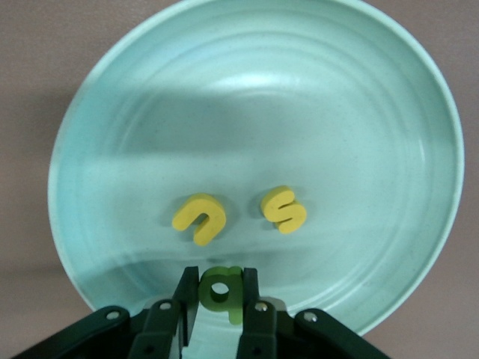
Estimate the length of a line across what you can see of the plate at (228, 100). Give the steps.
True span ≈ 18.8 cm
Edge pixels: (56, 140), (462, 176)
Span in the image = √((462 - 56)² + (176 - 140)²) = 408 px
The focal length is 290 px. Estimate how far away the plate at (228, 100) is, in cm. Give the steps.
Depth = focal length · true span / span in the image = 290 · 18.8 / 408 = 13.4 cm
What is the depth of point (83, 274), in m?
0.138
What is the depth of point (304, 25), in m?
0.125
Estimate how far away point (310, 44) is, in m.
0.131
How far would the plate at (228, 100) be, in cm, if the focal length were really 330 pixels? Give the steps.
Depth = focal length · true span / span in the image = 330 · 18.8 / 408 = 15.2 cm
